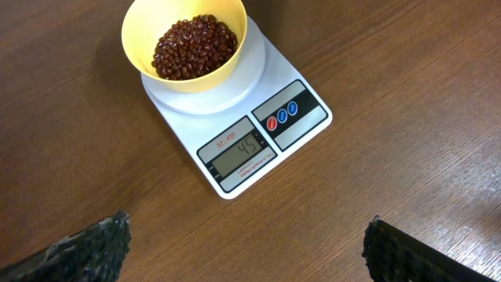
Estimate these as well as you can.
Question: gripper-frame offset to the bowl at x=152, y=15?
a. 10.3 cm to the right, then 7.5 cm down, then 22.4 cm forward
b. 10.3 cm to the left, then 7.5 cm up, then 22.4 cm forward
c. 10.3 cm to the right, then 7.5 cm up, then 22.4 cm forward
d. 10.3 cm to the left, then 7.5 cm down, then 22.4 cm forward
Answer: b. 10.3 cm to the left, then 7.5 cm up, then 22.4 cm forward

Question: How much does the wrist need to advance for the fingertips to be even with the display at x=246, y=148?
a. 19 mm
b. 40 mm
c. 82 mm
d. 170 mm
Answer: d. 170 mm

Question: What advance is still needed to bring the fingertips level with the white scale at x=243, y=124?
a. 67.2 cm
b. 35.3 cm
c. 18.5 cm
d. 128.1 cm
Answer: c. 18.5 cm

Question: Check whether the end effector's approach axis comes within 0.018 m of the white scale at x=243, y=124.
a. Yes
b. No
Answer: b. No

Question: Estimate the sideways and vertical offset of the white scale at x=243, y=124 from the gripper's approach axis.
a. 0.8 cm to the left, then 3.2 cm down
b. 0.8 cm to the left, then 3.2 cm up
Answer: a. 0.8 cm to the left, then 3.2 cm down

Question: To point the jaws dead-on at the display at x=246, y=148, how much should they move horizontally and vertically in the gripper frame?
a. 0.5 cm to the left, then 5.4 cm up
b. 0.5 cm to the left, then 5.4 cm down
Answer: b. 0.5 cm to the left, then 5.4 cm down

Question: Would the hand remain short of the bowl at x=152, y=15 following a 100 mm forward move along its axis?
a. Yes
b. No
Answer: a. Yes

